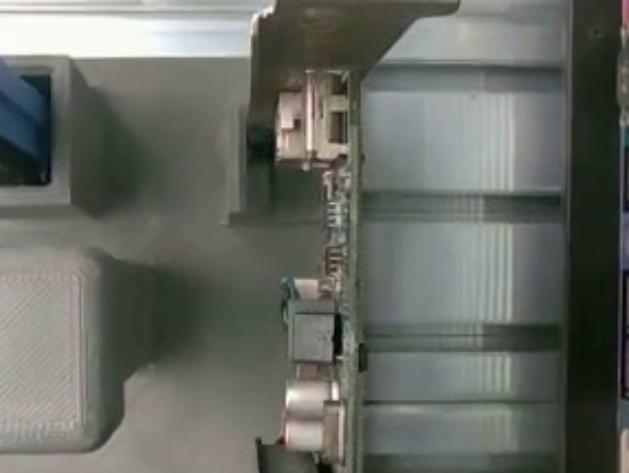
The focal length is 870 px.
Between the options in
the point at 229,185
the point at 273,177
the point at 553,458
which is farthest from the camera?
the point at 553,458

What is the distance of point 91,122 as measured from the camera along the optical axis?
23.5 cm

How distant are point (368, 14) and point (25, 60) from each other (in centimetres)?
12.9

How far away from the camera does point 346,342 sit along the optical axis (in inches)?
5.46

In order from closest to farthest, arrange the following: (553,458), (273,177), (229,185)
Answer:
(229,185)
(273,177)
(553,458)

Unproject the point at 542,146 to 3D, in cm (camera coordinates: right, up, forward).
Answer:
(6.9, 2.7, 27.1)

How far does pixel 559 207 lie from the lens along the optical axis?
0.270 meters

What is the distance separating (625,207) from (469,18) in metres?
0.074

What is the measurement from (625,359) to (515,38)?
10.2 centimetres

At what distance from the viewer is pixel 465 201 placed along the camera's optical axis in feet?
0.882

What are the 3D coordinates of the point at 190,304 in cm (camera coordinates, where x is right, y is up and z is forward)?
(-3.7, -2.0, 25.5)

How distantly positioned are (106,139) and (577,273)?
5.56 inches

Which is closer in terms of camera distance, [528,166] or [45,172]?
[45,172]

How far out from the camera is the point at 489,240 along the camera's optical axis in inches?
10.58

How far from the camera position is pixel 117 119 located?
0.256 m

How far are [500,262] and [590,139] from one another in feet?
0.145

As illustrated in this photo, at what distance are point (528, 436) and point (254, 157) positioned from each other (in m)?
0.123

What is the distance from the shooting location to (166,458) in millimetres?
252

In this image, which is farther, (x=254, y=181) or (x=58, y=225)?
(x=58, y=225)

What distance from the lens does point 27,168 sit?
0.210m

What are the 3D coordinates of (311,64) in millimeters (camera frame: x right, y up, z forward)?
(-1, 26, 136)

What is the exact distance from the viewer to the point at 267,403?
0.255m

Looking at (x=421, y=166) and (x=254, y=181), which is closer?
(x=254, y=181)
